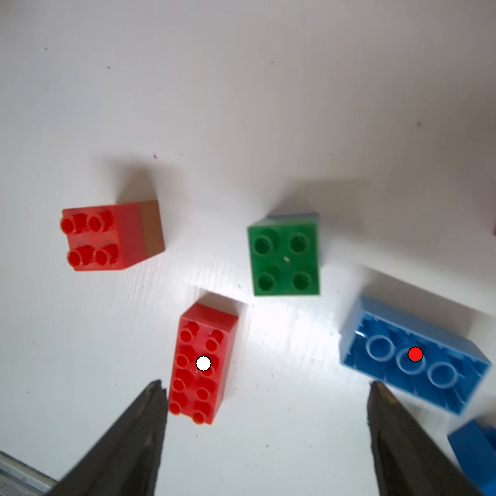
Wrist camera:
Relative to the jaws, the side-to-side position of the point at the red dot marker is 74 mm to the right.
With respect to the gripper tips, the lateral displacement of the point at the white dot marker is 36 mm to the left.
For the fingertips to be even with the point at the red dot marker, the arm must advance 40 mm.
